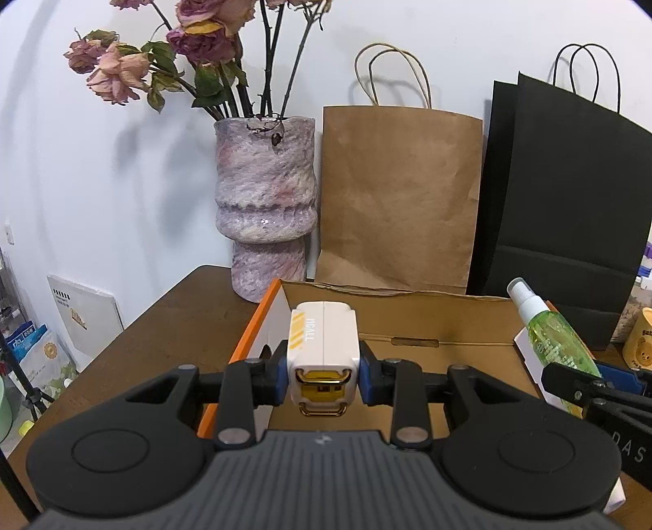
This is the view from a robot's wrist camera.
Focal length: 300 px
<question>How much more remote from the camera is the spot at pixel (275,99) than the spot at pixel (492,235) in m?</question>
<answer>0.073</answer>
<question>Please tell me the depth of the spot at pixel (423,315) as seen from the camera. Report lengths in m.</question>
<answer>0.328</answer>
<question>Of the spot at pixel (393,197) and the spot at pixel (521,385), which lies nearer to the camera?</question>
<answer>spot at pixel (521,385)</answer>
<question>Estimate how far from the lens the spot at pixel (461,437) is. Report lengths in m.</question>
<answer>0.055</answer>
<question>How far does the camera sit from the spot at pixel (151,228) in m?</question>
<answer>0.540</answer>
<question>How far do you reckon the spot at pixel (275,99) is from the spot at pixel (151,228) in m?</question>
<answer>0.357</answer>
